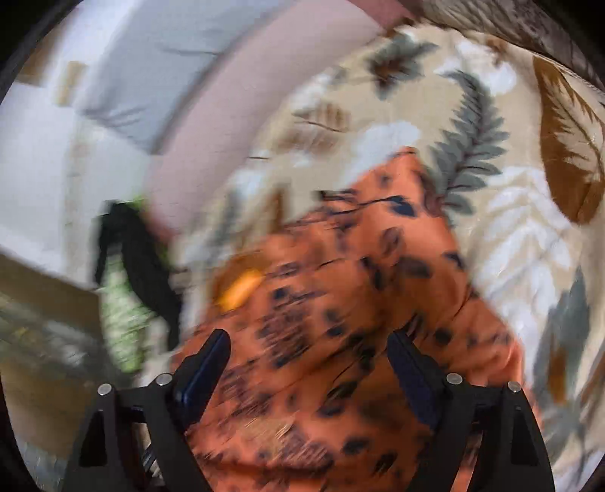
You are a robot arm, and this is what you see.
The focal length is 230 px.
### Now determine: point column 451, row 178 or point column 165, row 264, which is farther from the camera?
point column 165, row 264

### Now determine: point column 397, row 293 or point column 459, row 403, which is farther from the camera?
point column 397, row 293

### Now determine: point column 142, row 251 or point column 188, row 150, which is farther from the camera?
point column 142, row 251

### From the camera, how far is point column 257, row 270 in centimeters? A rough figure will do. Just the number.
27

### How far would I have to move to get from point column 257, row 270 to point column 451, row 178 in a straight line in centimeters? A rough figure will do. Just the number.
23

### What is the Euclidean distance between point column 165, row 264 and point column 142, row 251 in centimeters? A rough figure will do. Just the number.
8

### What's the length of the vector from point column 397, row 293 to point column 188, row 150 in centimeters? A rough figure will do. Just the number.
48

